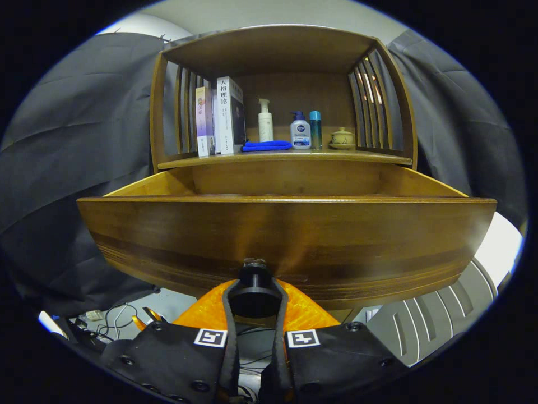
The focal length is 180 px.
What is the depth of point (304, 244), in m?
0.13
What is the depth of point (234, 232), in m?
0.13
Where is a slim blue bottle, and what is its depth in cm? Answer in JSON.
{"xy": [315, 129], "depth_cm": 48.9}
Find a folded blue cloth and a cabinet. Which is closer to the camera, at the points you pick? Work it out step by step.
Folded blue cloth: at (266, 146), depth: about 47.1 cm
Cabinet: at (284, 95), depth: about 53.9 cm
Depths: 47.1 < 53.9
Closer: folded blue cloth
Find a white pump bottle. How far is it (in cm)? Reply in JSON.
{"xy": [264, 120], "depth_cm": 49.4}
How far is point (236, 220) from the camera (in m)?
0.13
